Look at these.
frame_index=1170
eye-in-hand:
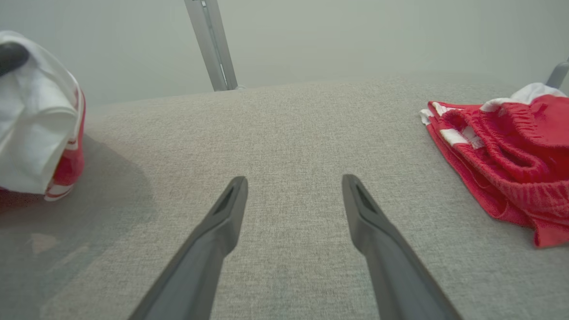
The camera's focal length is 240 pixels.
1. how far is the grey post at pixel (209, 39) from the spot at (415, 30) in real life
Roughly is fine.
About 21 inches.
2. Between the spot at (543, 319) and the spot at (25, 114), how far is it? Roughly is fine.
About 11 inches.
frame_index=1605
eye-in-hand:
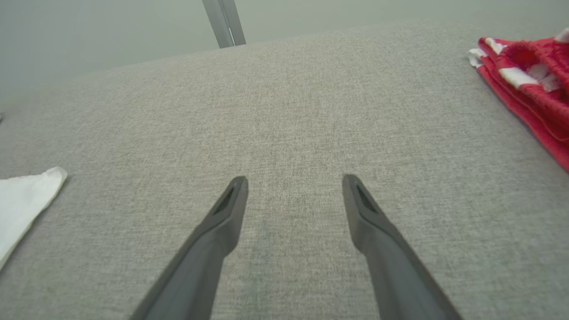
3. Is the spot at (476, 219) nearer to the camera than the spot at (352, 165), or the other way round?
The spot at (476, 219).
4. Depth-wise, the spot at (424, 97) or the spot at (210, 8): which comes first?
The spot at (424, 97).
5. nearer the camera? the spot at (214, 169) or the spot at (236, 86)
The spot at (214, 169).
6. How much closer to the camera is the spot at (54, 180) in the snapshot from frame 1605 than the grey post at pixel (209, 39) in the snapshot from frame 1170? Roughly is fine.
18 inches.
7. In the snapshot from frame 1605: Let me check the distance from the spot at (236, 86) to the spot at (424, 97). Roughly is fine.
About 6 inches.
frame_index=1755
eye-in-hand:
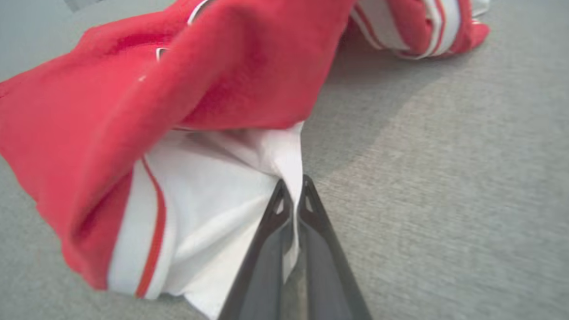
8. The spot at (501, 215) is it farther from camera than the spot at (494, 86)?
No.
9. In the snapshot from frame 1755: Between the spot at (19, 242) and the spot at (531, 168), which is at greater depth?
The spot at (19, 242).
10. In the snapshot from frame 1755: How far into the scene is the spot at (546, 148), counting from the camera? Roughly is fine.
About 4 inches.
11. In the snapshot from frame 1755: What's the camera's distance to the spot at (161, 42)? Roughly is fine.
About 8 inches.
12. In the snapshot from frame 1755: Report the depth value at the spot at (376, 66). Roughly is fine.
About 6 inches.
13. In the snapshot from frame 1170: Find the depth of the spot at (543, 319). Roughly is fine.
About 4 inches.
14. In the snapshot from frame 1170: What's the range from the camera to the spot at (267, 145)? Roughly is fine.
About 9 inches.
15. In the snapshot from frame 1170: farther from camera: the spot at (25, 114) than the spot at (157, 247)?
No.
